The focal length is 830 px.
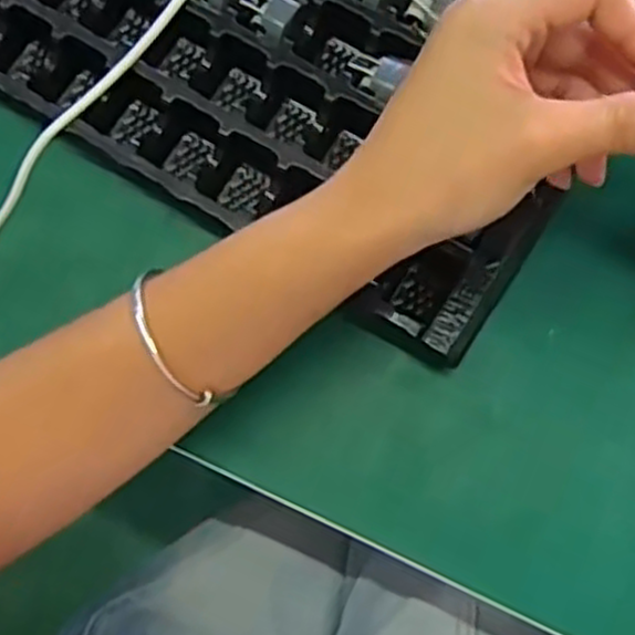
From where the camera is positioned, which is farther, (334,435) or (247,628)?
(247,628)

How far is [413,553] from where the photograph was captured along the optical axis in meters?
0.363

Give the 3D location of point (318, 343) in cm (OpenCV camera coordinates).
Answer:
(0.1, 1.2, 37.4)

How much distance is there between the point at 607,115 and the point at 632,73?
39mm

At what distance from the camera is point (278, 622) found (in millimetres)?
471

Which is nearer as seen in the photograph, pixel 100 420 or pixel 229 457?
pixel 100 420

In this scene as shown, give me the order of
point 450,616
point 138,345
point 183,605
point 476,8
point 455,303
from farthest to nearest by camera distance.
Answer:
1. point 183,605
2. point 450,616
3. point 455,303
4. point 138,345
5. point 476,8

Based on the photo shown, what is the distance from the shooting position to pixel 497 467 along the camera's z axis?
366 mm

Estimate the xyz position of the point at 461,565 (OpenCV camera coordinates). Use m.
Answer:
(0.063, 0.108, 0.361)

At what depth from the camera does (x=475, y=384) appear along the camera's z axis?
372 mm

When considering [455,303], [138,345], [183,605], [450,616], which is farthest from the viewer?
[183,605]

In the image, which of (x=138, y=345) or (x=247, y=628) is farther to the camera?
(x=247, y=628)

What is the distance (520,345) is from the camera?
372mm

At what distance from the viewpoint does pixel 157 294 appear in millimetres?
319

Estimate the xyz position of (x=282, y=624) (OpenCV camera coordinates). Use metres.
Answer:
(-0.019, 0.173, 0.471)

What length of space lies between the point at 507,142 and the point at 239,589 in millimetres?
321

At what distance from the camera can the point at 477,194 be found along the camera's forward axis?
281mm

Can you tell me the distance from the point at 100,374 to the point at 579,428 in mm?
204

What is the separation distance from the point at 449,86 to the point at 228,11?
0.155 meters

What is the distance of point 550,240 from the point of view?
379 millimetres

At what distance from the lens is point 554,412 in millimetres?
364

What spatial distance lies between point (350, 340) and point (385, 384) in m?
0.026

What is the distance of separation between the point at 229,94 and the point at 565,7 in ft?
0.614
